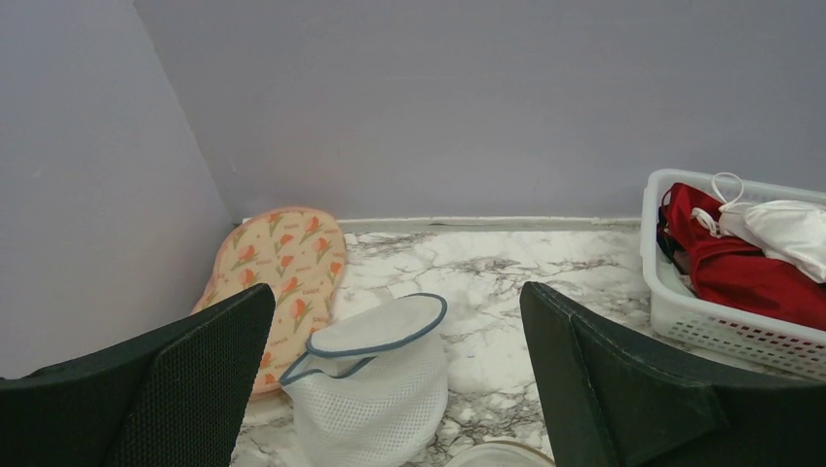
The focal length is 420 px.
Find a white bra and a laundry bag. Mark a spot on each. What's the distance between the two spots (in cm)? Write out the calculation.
White bra: at (781, 226), depth: about 45.6 cm
Laundry bag: at (365, 383), depth: about 41.8 cm
Difference in the image plane: about 47.6 cm
Depth difference = 45.6 - 41.8 = 3.8 cm
Distance = sqrt(difference in the image plane^2 + depth difference^2) = sqrt(47.6^2 + 3.8^2) = 47.8 cm
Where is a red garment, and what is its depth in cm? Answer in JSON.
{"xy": [744, 281], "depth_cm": 43.8}
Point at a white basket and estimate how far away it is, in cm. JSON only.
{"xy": [761, 340], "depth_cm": 43.7}
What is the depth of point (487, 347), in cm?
51.7
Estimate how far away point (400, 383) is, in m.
0.42
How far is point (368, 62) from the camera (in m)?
0.55
